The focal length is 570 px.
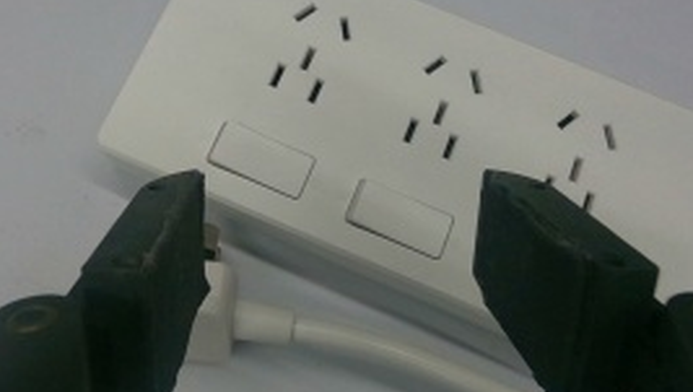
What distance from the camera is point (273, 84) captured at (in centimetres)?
17.2

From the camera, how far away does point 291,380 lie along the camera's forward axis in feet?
0.581

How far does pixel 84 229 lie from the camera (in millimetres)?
178

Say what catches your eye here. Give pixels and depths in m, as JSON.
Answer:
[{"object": "white power strip", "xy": [468, 128], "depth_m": 0.176}]

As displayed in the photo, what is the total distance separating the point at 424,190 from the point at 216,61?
0.075 m

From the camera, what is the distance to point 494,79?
0.181 meters

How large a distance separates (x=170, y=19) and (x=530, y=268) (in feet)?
0.446

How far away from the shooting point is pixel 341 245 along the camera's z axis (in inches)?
6.45

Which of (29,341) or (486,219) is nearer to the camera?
(29,341)

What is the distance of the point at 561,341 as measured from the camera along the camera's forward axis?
80 millimetres

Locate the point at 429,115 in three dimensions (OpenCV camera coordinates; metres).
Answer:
(0.025, -0.025, 0.175)

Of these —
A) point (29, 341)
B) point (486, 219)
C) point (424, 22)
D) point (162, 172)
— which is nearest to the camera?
point (29, 341)

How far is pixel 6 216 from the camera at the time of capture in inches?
6.92

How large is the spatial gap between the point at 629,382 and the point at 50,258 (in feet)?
0.539

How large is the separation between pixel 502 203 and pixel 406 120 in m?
0.082

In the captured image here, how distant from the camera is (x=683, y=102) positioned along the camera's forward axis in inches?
8.50

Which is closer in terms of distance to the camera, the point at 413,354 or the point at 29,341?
the point at 29,341

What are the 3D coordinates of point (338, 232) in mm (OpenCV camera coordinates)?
(-3, 10, 164)
